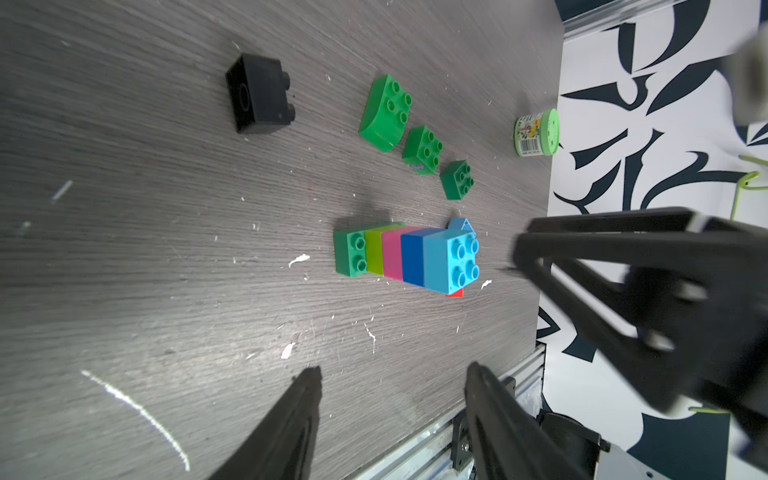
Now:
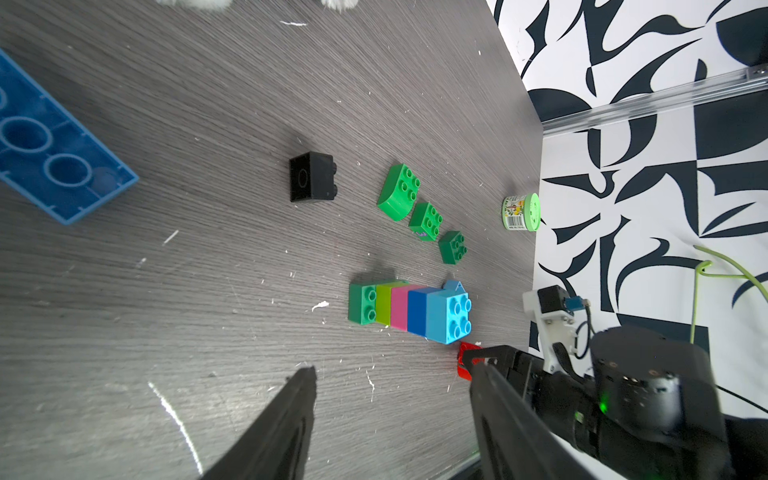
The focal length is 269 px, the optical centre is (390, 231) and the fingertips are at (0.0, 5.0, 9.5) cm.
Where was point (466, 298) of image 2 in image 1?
[472, 238]
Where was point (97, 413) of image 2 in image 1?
[15, 413]
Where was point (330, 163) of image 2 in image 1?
[277, 71]
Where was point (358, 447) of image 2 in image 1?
[363, 398]
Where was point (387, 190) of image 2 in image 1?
[370, 112]
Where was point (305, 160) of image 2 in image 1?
[240, 69]
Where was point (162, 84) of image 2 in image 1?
out of view
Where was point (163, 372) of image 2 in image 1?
[98, 357]
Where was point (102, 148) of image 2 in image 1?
out of view
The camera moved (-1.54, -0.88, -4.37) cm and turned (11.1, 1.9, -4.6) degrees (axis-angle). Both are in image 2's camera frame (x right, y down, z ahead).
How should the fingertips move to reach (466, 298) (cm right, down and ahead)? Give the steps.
In image 1: (472, 238)
Lens distortion: small
Corrected for the turn = (472, 238) rotated by (-11.1, -1.9, 4.6) degrees = (461, 297)
Shift in x = 461 − 466 = -5 px, too small to triangulate
Estimated depth ≈ 21.5 cm
Right of the camera ≈ 6.0 cm
Down from the camera ≈ 5.0 cm
From the fingertips = (right, down, depth) − fingertips = (6.0, 5.0, 21.5) − (0.0, 5.0, 9.5) = (6.0, 0.0, 12.0) cm
Between the fingers? no
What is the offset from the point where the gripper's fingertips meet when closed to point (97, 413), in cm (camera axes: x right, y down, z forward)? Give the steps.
In image 1: (15, 413)
Lens distortion: small
Corrected for the turn = (15, 413) rotated by (-11.1, -1.9, 4.6) degrees = (-99, 474)
Shift in x = -99 − 97 = -196 px
Pixels from centre = -99 − 390 = -489 px
Depth = (focal length × move right − pixels from centre × move ahead) / shift = (269 × (-1.54) − (-489) × (-4.37)) / (-196) = (-414.26 − 2136.93) / (-196) = -2551.19 / (-196) = 13.0 cm
Right of the camera ≈ -14.2 cm
Down from the camera ≈ 8.3 cm
From the fingertips = (right, down, depth) − fingertips = (-14.2, 8.3, 13.0) − (0.0, 5.0, 9.5) = (-14.2, 3.3, 3.5) cm
Between the fingers? no
